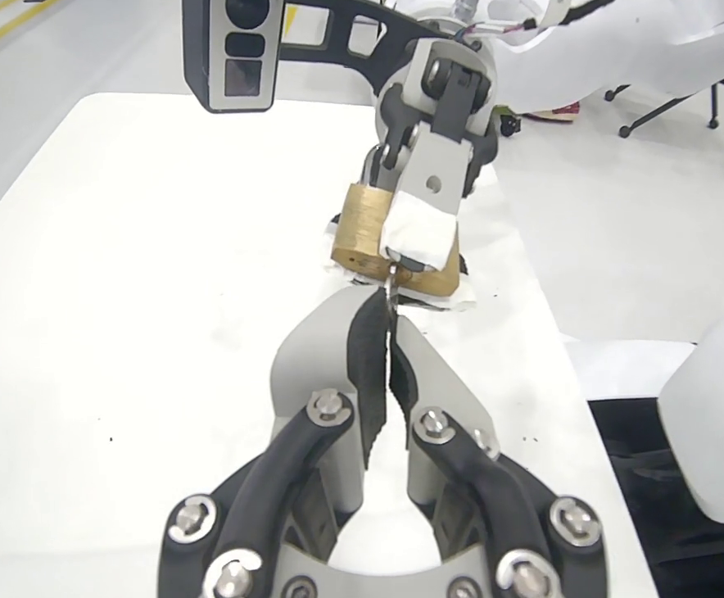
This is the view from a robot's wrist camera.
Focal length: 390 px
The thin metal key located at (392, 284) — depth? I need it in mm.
132

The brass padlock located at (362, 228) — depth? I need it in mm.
133

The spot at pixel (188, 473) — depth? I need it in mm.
277

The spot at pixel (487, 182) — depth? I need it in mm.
526

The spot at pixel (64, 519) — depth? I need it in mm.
251

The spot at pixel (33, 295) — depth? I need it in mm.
364

